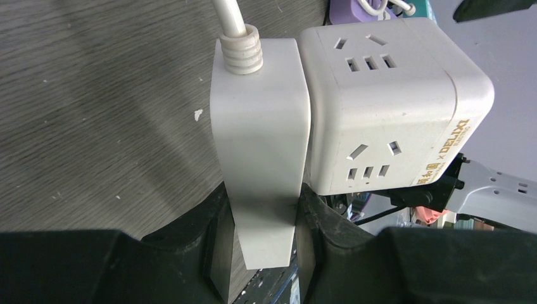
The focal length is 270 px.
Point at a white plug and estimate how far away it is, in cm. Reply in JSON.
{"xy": [401, 92], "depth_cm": 8.7}
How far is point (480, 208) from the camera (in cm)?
34.4
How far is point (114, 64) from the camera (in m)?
0.17
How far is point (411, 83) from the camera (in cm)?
8.9
